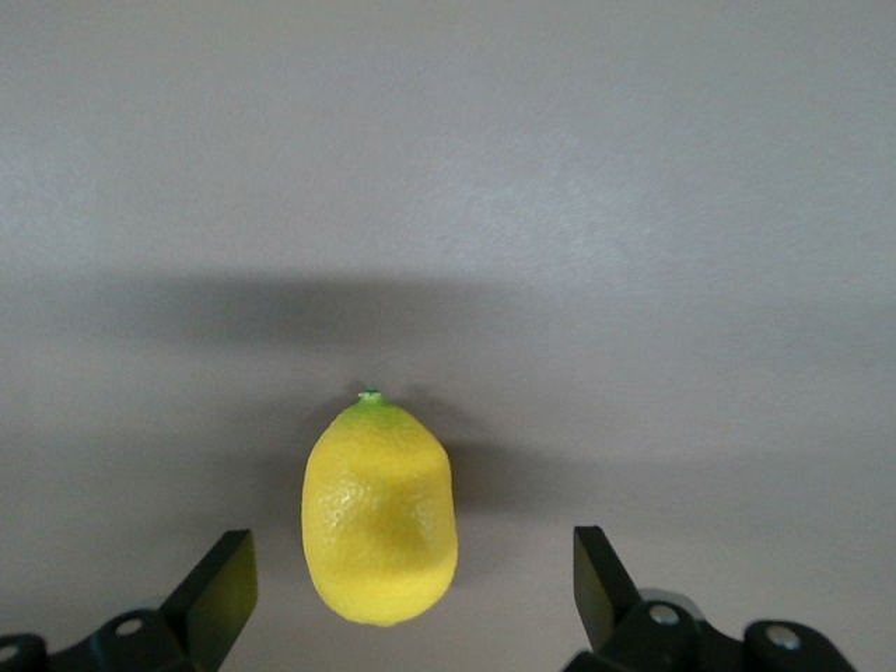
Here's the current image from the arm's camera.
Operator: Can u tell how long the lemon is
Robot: Roughly 8.7 centimeters at its longest.
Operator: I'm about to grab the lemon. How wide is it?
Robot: Roughly 5.7 centimeters.
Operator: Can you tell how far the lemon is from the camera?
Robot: Somewhere near 18.9 centimeters.
